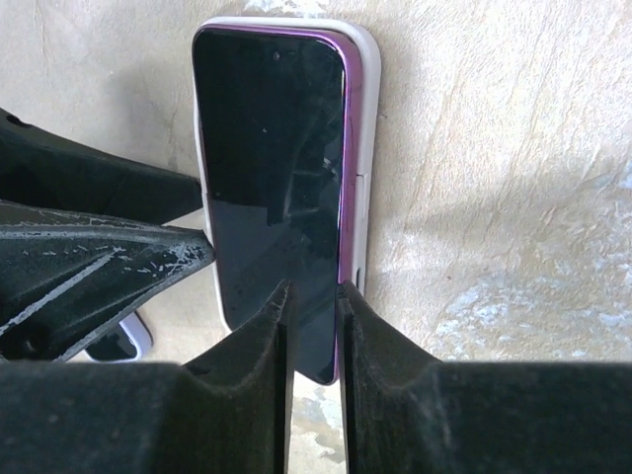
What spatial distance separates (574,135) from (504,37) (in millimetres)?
36

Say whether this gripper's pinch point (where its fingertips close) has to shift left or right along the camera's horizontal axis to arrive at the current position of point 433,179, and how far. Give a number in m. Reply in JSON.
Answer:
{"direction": "right", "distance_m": 0.042}

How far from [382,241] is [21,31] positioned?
21.8cm

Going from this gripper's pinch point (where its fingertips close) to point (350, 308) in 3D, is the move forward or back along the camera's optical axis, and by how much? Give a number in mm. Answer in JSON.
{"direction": "back", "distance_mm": 37}

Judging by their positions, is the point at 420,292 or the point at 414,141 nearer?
the point at 414,141

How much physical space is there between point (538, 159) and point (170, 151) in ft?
0.526

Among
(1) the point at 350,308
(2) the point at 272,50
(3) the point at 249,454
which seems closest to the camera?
(3) the point at 249,454

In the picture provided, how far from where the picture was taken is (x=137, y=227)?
0.148 metres

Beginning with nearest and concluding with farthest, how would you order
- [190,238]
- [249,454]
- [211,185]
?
[249,454]
[190,238]
[211,185]

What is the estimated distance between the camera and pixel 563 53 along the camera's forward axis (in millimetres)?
121

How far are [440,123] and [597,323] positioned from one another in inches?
3.44

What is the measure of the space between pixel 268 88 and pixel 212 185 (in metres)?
0.054

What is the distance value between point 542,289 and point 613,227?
31 millimetres

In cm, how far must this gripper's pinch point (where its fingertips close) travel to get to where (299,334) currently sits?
4.7

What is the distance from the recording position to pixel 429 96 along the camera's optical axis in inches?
5.61

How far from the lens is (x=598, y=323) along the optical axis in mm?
145

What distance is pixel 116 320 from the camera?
157 millimetres

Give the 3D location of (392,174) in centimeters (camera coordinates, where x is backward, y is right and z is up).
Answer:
(-15.9, 2.8, 2.3)

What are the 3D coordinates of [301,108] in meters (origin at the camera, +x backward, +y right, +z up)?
(-0.140, -0.005, 0.042)

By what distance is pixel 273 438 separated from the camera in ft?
0.261

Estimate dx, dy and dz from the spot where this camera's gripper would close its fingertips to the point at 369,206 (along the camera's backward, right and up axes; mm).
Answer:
(-20, 21, 30)

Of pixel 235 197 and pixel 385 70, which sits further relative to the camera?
pixel 235 197

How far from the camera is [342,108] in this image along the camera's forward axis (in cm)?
13.2

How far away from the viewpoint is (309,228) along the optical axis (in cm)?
16.1

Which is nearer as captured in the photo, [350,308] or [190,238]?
[350,308]

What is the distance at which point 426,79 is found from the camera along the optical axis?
0.141 meters

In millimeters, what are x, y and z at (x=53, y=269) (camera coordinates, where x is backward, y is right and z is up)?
(-143, -88, -11)
